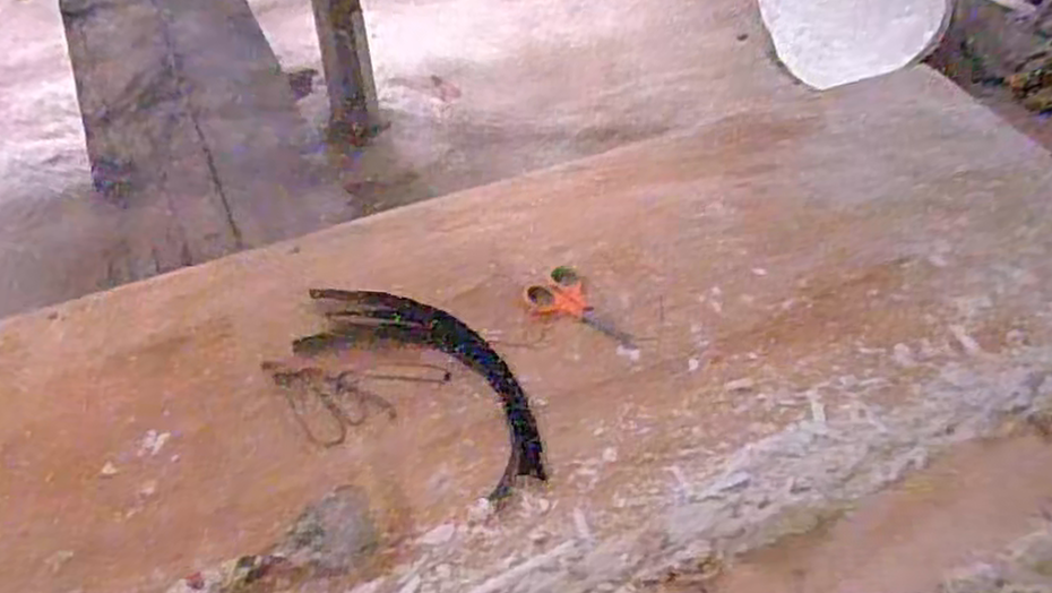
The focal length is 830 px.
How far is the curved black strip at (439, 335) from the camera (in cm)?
75.2
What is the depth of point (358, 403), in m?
0.725
